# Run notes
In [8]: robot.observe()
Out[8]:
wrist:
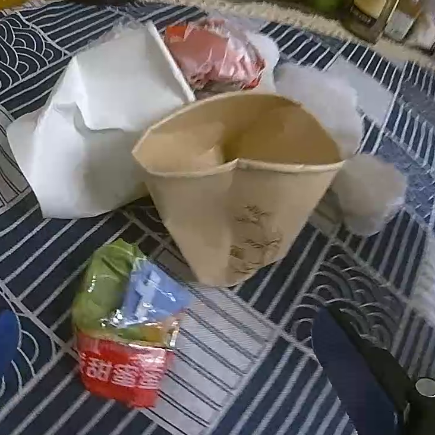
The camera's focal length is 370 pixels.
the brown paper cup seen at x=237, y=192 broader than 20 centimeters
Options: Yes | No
No
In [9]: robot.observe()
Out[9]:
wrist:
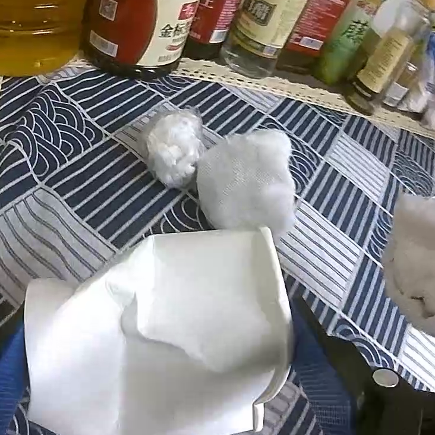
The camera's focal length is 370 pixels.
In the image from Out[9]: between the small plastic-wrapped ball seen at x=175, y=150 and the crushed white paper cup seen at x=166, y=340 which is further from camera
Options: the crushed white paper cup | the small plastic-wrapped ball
the small plastic-wrapped ball
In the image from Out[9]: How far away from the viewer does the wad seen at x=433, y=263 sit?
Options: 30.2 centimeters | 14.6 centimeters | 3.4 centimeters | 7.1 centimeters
14.6 centimeters
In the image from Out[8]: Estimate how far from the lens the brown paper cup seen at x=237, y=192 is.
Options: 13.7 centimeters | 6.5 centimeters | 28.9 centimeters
13.7 centimeters
